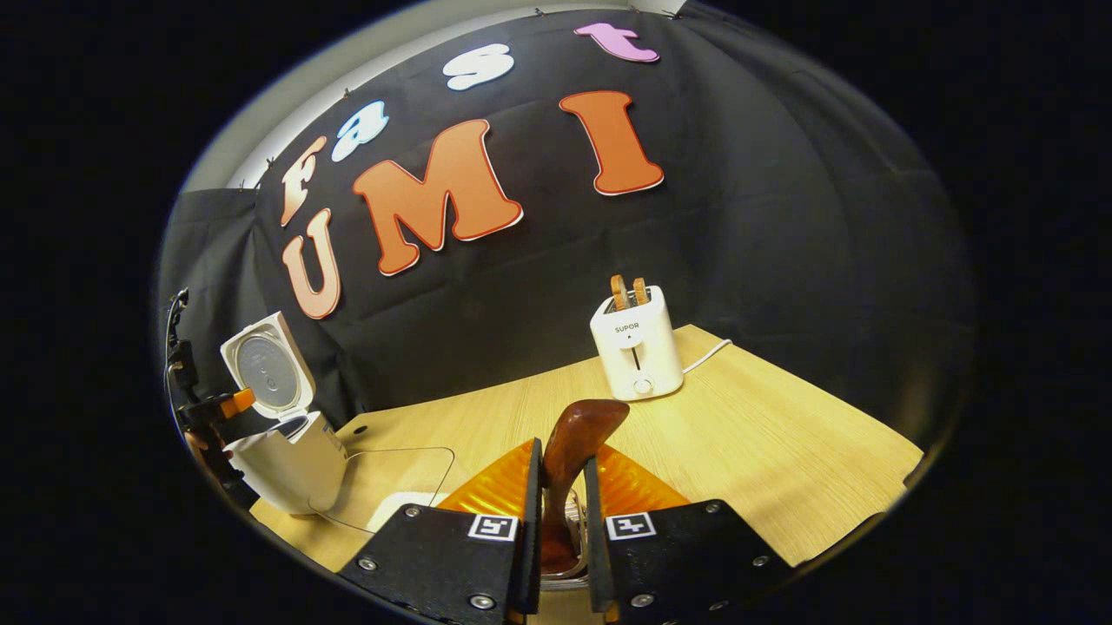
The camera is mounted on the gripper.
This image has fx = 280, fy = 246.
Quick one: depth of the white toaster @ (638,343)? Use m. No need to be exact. 0.43 meters from the camera.
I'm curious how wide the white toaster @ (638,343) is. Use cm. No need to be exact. It measures about 13 centimeters.
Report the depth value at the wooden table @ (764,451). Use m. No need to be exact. It's about 0.24 meters away.
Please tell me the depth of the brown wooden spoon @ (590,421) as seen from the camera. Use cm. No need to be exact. Depth: 10 centimeters.
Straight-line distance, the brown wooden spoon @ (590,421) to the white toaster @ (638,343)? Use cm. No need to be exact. I get 35 centimeters.
